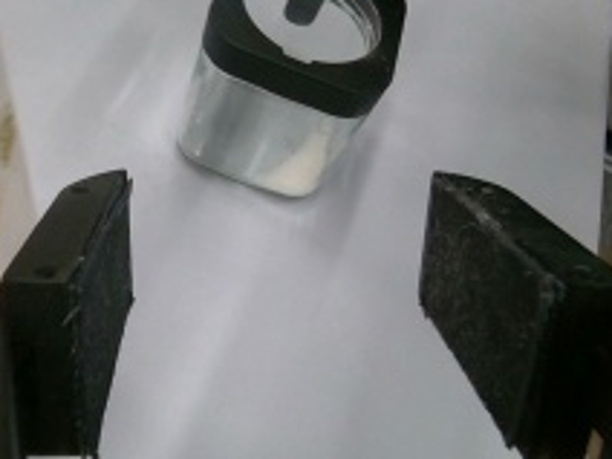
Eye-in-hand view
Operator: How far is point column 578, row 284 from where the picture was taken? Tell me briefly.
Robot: 7.6 centimeters or so.
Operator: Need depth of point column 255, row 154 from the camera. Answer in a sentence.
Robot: Its depth is about 26.7 centimeters.
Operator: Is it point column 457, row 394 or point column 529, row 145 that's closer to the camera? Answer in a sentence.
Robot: Point column 457, row 394 is the nearer one.
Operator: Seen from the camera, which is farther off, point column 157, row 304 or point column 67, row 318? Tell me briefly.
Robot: Farther: point column 157, row 304
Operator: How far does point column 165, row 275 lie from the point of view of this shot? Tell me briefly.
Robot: 25.9 centimeters from the camera.
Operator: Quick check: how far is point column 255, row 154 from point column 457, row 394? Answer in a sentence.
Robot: It comes to 13.5 centimeters.
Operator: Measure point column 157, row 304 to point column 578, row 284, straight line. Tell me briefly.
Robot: Approximately 20.0 centimeters.
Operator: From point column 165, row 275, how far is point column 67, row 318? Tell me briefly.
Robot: Roughly 19.0 centimeters in a straight line.
